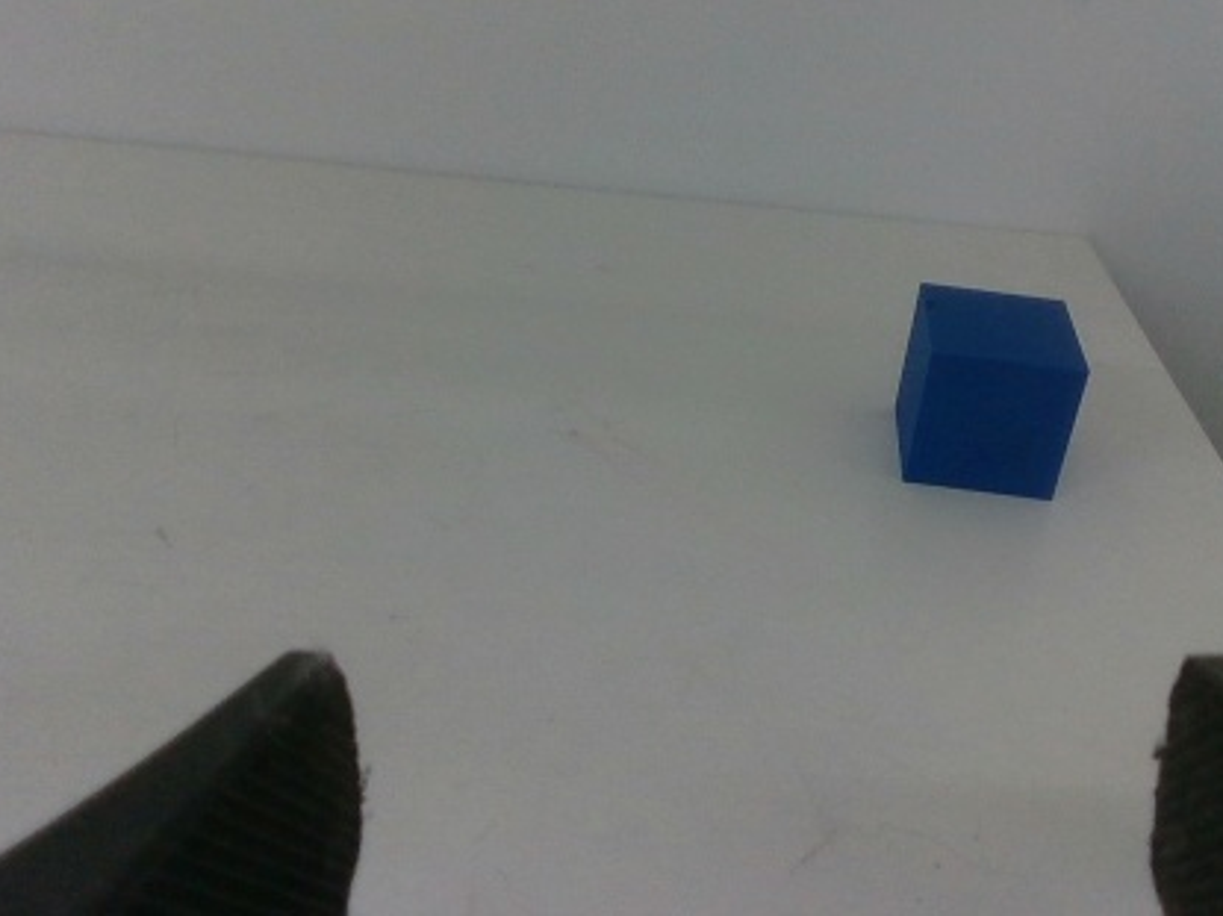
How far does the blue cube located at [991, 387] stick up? Approximately 0.054 m
